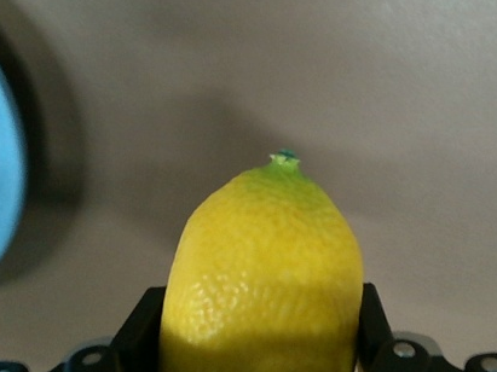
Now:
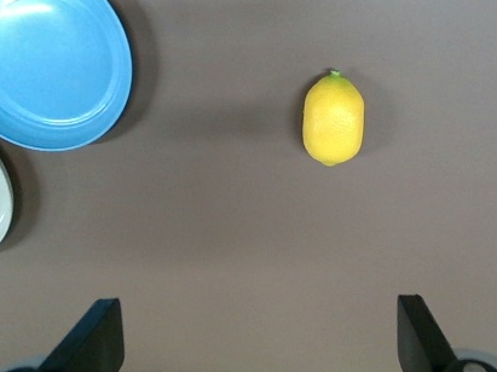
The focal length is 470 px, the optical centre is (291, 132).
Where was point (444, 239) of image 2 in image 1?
out of view
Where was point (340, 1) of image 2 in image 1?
[449, 179]
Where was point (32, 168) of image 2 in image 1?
out of view
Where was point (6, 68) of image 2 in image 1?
out of view
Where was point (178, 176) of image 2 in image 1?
out of view
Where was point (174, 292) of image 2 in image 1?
out of view
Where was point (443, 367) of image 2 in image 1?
on the gripper
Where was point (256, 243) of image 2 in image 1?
out of view
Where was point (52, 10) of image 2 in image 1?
out of view
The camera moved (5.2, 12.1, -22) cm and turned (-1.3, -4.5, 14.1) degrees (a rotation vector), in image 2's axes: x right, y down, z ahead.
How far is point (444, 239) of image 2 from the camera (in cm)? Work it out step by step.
Match in image 1: out of view, so can't triangulate
Depth ≈ 52.5 cm
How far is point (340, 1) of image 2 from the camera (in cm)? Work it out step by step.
Match in image 1: (449, 179)
Lens distortion: small
Corrected for the turn = (449, 179) rotated by (1.3, 4.5, -14.1) degrees = (496, 124)
Disparity in x = 496 - 340 = 156 px
Pixels from centre = 496 - 291 = 205 px
Depth = (focal length × move right - pixels from centre × move ahead) / disparity = (470 × 5.2 - 205 × (-22)) / 156 = (2444 - (-4510)) / 156 = 6954 / 156 = 44.6 cm
